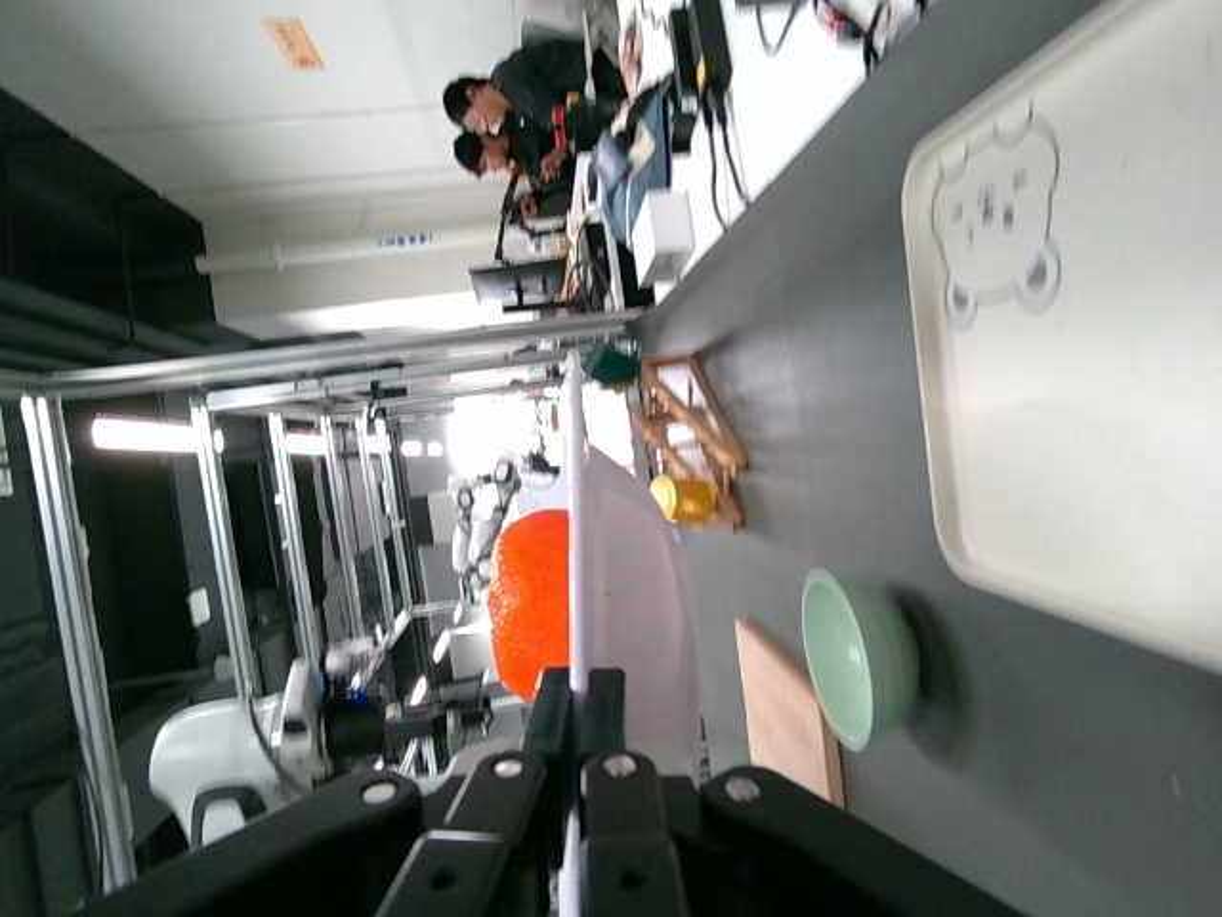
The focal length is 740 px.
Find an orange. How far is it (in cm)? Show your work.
Position in the image: (527, 591)
Endpoints: (528, 514), (528, 700)
Apparent size = 700 - 514 = 186 px
Physical size ≈ 5.7 cm
Depth = focal length · physical size / apparent size = 740 · 5.7 / 186 = 22.7 cm
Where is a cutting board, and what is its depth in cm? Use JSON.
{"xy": [791, 736], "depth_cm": 86.6}
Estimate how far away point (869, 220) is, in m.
0.547
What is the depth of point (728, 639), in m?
1.178
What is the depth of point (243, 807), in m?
0.757
